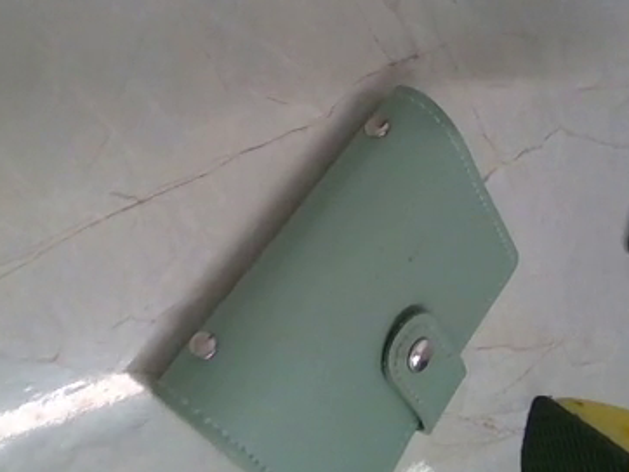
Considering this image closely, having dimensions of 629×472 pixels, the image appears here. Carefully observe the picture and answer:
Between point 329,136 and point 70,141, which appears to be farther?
point 329,136

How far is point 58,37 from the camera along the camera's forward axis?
0.436 feet

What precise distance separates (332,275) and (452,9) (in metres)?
0.095

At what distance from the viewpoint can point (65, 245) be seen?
0.470ft

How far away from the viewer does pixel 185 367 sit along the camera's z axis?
0.161 m

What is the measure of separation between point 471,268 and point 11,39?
0.145 metres

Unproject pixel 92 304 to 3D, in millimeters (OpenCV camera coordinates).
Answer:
(-50, 15, 150)

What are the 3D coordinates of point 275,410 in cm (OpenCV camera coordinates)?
(-1.0, 4.2, 17.0)

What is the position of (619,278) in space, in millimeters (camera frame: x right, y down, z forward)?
(129, 17, 307)

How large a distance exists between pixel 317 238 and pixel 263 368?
34 millimetres

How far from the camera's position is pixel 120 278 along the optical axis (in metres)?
0.153

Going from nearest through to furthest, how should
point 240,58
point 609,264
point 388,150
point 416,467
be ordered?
1. point 240,58
2. point 388,150
3. point 416,467
4. point 609,264

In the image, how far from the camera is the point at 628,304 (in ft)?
1.041

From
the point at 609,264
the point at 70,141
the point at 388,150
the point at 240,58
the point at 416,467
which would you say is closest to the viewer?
the point at 70,141

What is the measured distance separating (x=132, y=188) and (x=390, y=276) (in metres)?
0.073

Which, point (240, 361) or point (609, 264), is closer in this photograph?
point (240, 361)

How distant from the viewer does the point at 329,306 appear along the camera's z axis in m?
0.174

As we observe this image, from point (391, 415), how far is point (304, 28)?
10.9 centimetres

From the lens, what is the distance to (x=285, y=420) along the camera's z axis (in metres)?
0.172

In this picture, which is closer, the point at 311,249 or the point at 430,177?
the point at 311,249

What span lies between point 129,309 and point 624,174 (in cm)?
22.4

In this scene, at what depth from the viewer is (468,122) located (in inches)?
8.78

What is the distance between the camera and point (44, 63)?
0.132m
